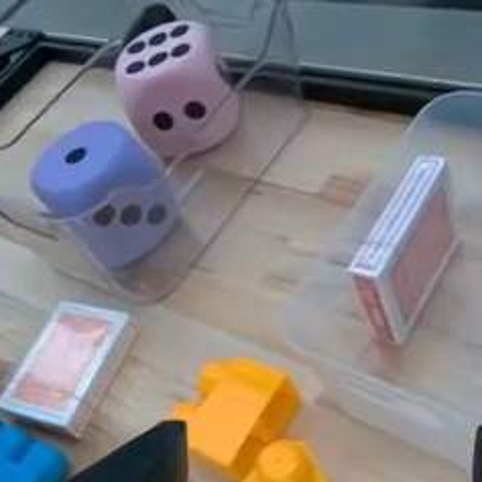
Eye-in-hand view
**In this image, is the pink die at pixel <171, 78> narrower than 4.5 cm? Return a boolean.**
false

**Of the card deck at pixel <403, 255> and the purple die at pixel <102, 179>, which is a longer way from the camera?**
The purple die, by depth.

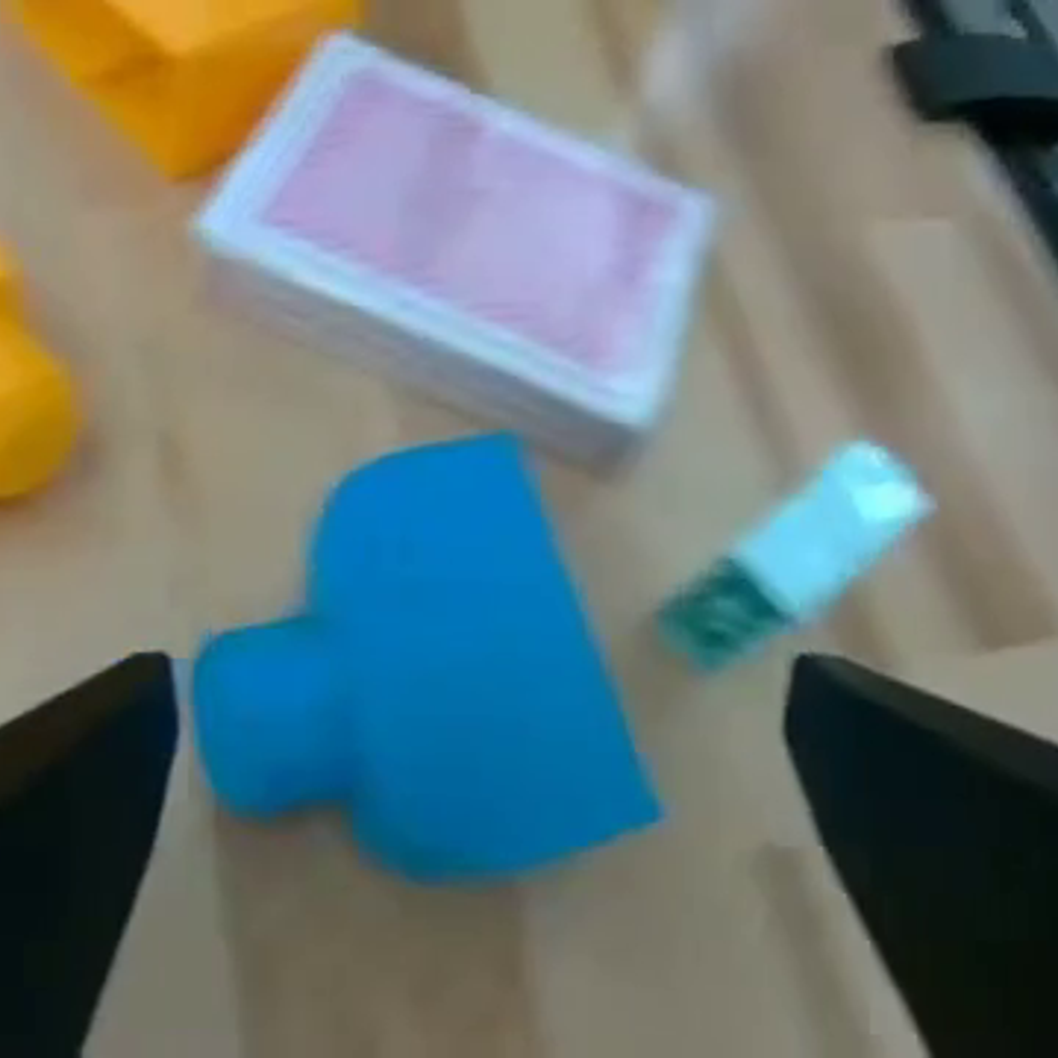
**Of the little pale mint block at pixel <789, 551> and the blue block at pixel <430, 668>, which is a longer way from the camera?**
The little pale mint block, by depth.

